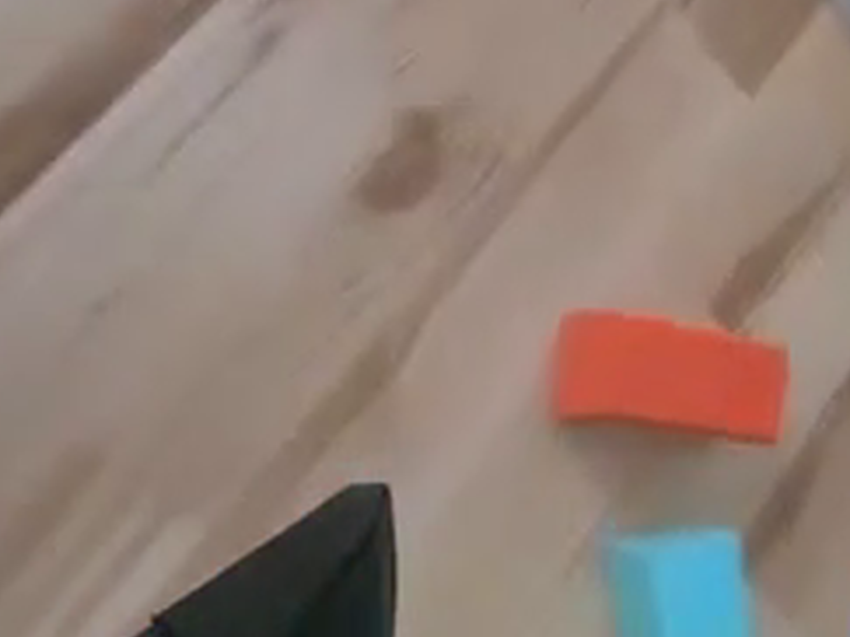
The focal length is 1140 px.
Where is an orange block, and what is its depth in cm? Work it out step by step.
Location: (648, 372)
Endpoints: (554, 361), (783, 389)
Size in pixels = √((783 - 554)² + (389 - 361)²) = 231 px
Actual size ≈ 6.8 cm
Distance from the camera = focal length × actual size / size in pixels = 1140 × 6.8 / 231 = 33.6 cm
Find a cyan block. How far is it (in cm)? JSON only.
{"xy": [680, 589], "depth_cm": 31.8}
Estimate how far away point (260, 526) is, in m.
0.30
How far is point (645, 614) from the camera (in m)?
0.32
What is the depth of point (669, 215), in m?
0.35
